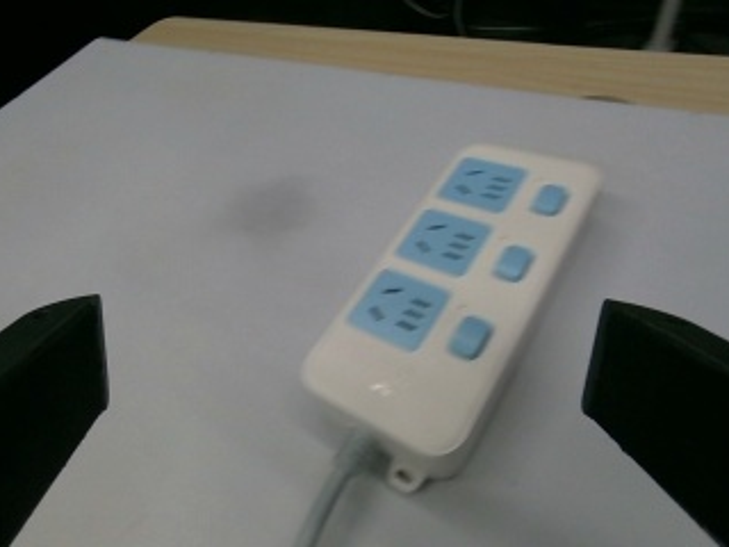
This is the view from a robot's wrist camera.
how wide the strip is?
7.1 centimetres

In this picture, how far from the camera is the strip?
21.1 centimetres

